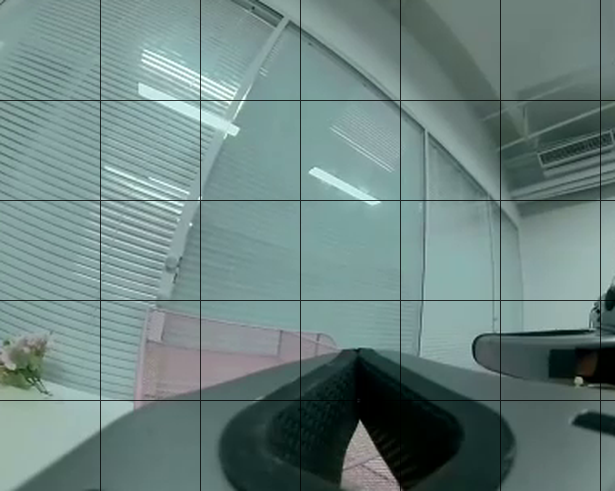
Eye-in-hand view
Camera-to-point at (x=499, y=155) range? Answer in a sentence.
The range from the camera to the point at (x=499, y=155) is 6.9 ft.
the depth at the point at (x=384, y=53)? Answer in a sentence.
The photo places the point at (x=384, y=53) at a depth of 4.0 ft.
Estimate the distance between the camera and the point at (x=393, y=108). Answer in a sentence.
The point at (x=393, y=108) lies at roughly 4.0 ft from the camera.
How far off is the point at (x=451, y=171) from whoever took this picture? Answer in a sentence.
The point at (x=451, y=171) has a depth from the camera of 4.9 ft.
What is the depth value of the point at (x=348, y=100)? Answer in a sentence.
From the viewpoint of this photo, the point at (x=348, y=100) is 3.5 ft away.
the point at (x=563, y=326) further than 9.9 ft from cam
Nope
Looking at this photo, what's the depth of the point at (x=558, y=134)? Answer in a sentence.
Looking through the camera, the point at (x=558, y=134) is about 5.1 ft away.
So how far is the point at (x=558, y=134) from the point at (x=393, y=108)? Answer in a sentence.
The 3D distance between the point at (x=558, y=134) and the point at (x=393, y=108) comes to 7.0 ft.
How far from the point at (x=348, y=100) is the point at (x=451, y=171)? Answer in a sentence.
The direct distance between the point at (x=451, y=171) and the point at (x=348, y=100) works out to 3.1 ft.
